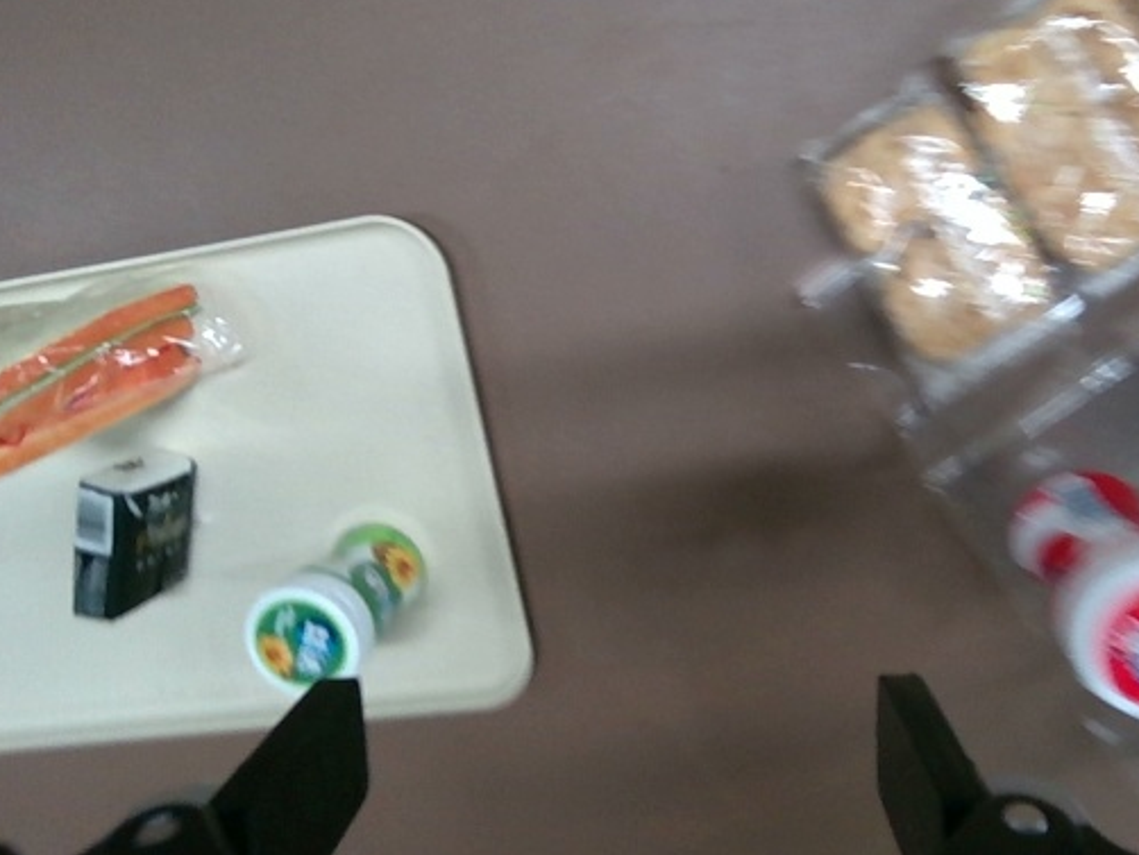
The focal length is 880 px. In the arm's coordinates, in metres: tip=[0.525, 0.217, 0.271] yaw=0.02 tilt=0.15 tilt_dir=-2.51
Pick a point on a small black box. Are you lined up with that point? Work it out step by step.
Small black box: at (137, 506)
Going straight down, the gripper lands at: (738, 370)
Error right in the picture ~ -0.294 m
Error up in the picture ~ -0.060 m
Picture right, in the arm's axes = (cos(yaw), sin(yaw)) = (cos(0.02), sin(0.02)) = (1.000, 0.020)
Picture up, in the arm's axes = (-sin(yaw), cos(yaw)) = (-0.020, 1.000)
Move = error right * picture right + error up * picture up = -0.294 * (1.000, 0.020) + (-0.060) * (-0.020, 1.000) = (-0.293, -0.066) m
Target = tip + move = (0.525, 0.217) + (-0.293, -0.066) = (0.232, 0.151) m
Distance to move = sqrt((-0.293)**2 + (-0.066)**2) = 0.300 m
Lined up (within 0.02 m)? 0.300 >= 0.02, so no
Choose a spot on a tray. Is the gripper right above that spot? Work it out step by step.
Tray: at (348, 418)
Going straight down, the gripper lands at: (738, 370)
Error right in the picture ~ -0.203 m
Error up in the picture ~ -0.026 m
Picture right, in the arm's axes = (cos(yaw), sin(yaw)) = (cos(0.02), sin(0.02)) = (1.000, 0.020)
Picture up, in the arm's axes = (-sin(yaw), cos(yaw)) = (-0.020, 1.000)
Move = error right * picture right + error up * picture up = -0.203 * (1.000, 0.020) + (-0.026) * (-0.020, 1.000) = (-0.202, -0.030) m
Target = tip + move = (0.525, 0.217) + (-0.202, -0.030) = (0.323, 0.187) m
Distance to move = sqrt((-0.202)**2 + (-0.030)**2) = 0.204 m
Lined up (within 0.02 m)? 0.204 >= 0.02, so no
